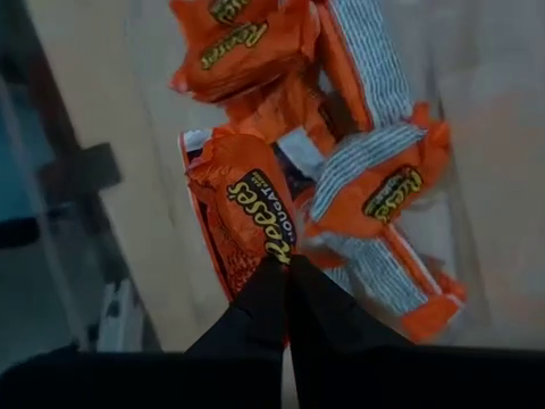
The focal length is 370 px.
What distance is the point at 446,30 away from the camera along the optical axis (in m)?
0.171

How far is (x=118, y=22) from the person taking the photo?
19.3 centimetres

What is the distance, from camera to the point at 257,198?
0.363ft

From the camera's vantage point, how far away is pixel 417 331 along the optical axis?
0.182m

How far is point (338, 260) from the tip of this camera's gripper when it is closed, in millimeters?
82

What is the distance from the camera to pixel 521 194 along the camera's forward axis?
182mm

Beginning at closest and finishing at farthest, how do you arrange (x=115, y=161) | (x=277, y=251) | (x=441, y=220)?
(x=277, y=251), (x=441, y=220), (x=115, y=161)

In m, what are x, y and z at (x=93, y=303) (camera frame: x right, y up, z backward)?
(-0.116, -0.064, -0.229)

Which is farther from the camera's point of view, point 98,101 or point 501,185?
point 98,101

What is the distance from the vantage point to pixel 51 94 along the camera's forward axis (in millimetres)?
209

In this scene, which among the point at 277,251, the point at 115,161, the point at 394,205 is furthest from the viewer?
the point at 115,161

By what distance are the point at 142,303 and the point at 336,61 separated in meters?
0.183

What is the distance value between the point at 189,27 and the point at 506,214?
17.5cm

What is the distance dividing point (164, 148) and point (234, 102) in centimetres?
5.8

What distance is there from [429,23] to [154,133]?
146mm

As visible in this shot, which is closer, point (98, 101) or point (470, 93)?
point (470, 93)

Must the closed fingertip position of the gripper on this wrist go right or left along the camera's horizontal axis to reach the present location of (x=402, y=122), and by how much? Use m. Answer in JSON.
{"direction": "right", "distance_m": 0.051}

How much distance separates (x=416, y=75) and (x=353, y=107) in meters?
0.042

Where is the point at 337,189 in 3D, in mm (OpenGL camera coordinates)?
(27, 7, -161)

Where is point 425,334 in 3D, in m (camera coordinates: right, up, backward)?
(0.072, -0.061, -0.181)

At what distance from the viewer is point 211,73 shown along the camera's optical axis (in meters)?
0.160

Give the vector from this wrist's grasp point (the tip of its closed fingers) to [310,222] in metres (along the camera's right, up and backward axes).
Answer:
(0.016, 0.011, -0.055)

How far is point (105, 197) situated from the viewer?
0.715ft

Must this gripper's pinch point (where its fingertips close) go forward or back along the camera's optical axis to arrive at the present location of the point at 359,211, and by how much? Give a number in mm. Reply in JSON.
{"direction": "forward", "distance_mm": 55}

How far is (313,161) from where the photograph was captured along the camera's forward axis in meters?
0.172

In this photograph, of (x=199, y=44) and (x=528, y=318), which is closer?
(x=199, y=44)

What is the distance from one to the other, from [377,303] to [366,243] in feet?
0.107
